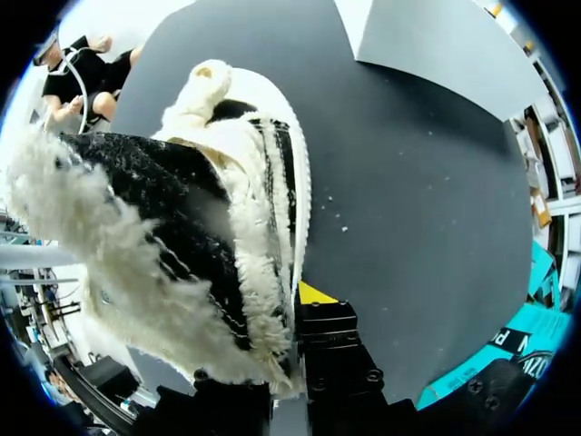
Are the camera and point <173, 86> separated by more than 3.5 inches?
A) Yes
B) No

A

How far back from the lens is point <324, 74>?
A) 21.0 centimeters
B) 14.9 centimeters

B

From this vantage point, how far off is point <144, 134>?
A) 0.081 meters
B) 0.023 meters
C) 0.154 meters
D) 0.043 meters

C

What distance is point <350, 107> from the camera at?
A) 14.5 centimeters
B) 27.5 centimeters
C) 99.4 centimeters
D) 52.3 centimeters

A

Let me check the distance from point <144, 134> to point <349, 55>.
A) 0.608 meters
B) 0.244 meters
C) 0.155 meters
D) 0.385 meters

B

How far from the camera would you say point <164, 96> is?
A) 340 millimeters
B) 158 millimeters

B

